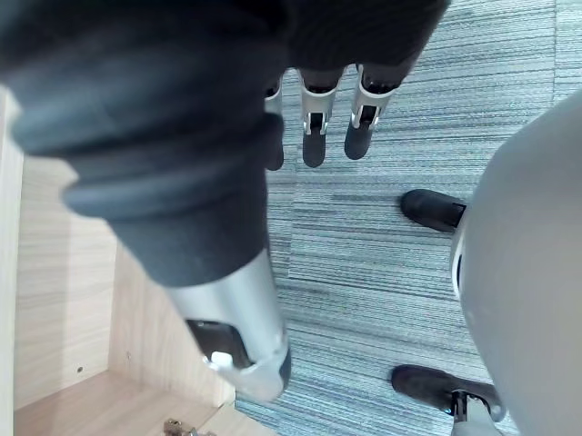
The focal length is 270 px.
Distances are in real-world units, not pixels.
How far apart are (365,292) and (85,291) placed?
0.648 meters

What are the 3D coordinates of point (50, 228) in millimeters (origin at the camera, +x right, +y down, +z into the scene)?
(-491, 0, 582)

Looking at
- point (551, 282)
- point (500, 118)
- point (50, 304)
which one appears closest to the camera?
point (551, 282)

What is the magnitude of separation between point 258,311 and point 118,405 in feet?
2.314

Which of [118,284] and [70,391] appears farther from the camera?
[118,284]

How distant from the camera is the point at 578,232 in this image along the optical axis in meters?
0.098

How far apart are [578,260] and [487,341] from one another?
56 millimetres

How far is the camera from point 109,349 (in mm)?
724

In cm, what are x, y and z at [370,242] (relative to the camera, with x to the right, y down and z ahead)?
(18.3, 2.9, 57.5)

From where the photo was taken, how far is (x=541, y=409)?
0.104 meters

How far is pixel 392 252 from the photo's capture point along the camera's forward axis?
558 millimetres

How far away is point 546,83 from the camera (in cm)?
47.1

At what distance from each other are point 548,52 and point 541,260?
1.992 ft

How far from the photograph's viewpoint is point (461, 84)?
0.520 metres

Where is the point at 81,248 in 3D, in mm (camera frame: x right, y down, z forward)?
(-469, 47, 644)

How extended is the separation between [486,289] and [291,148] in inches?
22.16

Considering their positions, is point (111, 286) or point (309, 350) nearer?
point (309, 350)

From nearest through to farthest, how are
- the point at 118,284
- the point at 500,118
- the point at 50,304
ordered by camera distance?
the point at 500,118, the point at 50,304, the point at 118,284

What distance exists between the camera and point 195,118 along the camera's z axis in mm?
43

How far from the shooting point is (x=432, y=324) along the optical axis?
528 mm

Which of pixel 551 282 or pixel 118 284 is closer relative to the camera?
pixel 551 282

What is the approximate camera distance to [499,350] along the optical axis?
0.409ft

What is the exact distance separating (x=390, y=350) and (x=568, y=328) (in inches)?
20.32
